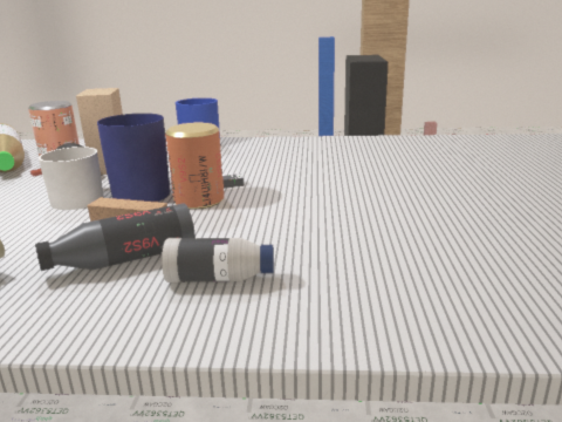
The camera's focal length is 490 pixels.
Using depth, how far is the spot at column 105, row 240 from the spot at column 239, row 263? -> ~0.149 m.
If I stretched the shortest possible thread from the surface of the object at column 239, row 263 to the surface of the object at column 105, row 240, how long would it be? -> ~0.024 m.
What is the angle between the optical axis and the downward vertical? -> ~68°.
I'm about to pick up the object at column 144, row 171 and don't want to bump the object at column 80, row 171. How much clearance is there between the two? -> ~0.009 m.
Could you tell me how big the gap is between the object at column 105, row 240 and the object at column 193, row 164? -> ~0.086 m.
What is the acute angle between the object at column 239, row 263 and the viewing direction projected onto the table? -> ~88°.
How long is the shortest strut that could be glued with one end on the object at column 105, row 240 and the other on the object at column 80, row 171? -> ~0.170 m.
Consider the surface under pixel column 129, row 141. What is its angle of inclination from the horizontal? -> ~89°.
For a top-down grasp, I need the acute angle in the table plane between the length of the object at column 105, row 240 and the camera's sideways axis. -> ~27°.
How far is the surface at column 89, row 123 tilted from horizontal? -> ~90°.
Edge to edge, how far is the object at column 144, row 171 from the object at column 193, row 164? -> ~0.015 m.
